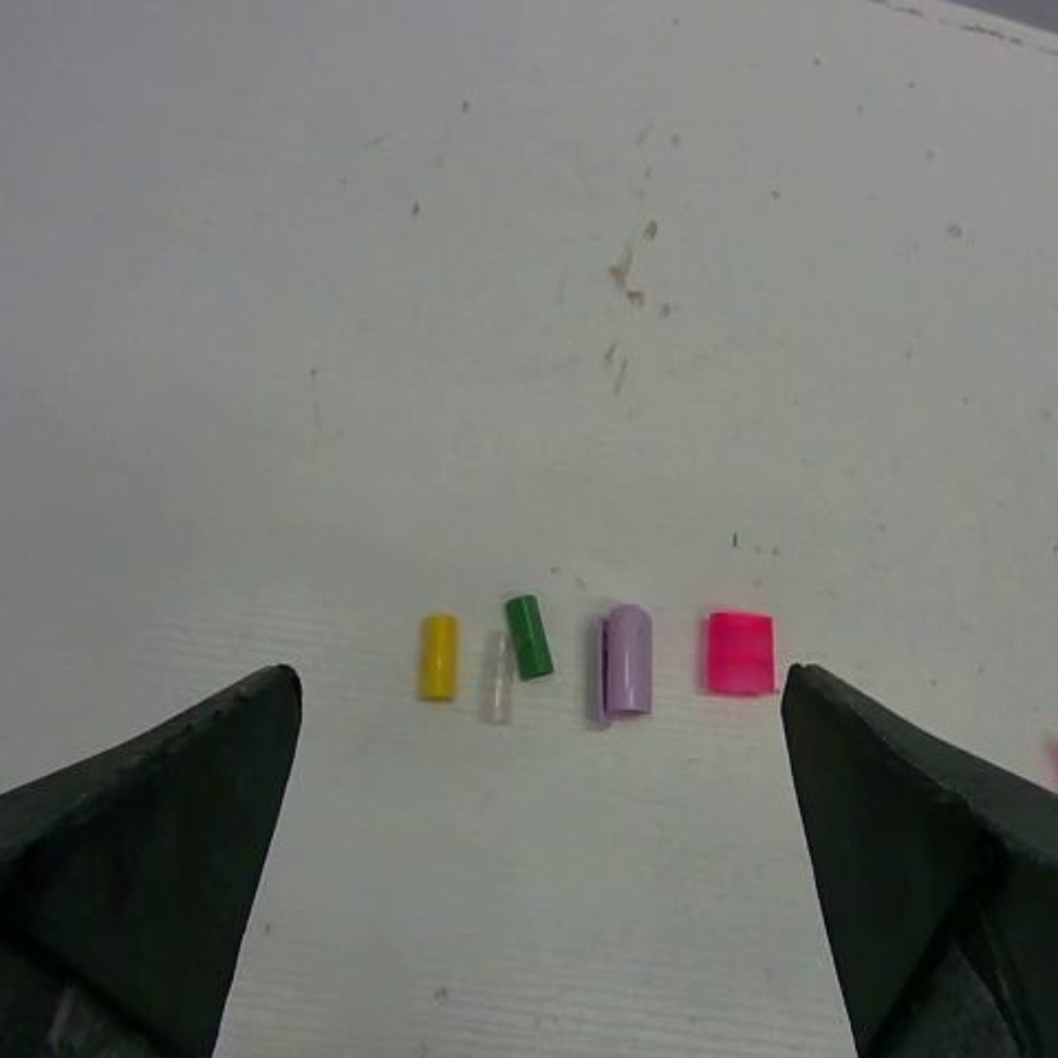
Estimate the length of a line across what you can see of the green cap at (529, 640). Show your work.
Real span ≈ 3.0 cm
Edge pixels: (520, 598), (538, 678)
Apparent span = √((538 − 520)² + (678 − 598)²) = 82 px
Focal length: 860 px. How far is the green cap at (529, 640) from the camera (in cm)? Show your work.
Distance = focal length × real span / apparent span = 860 × 3.0 / 82 = 31.5 cm
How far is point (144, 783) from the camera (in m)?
0.092
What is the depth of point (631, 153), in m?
0.406
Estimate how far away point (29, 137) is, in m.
0.344
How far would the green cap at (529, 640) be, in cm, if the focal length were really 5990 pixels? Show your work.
Distance = focal length × real span / apparent span = 5990 × 3.0 / 82 = 219.1 cm
